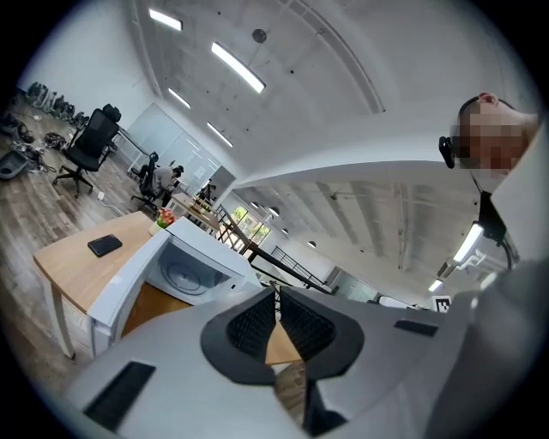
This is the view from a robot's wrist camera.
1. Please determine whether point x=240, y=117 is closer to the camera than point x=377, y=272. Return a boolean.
true
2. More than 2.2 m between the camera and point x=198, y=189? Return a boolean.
true
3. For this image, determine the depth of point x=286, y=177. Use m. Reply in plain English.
Seen from the camera, point x=286, y=177 lies at a depth of 2.08 m.
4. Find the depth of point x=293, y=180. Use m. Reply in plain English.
Measured from the camera, point x=293, y=180 is 2.01 m away.
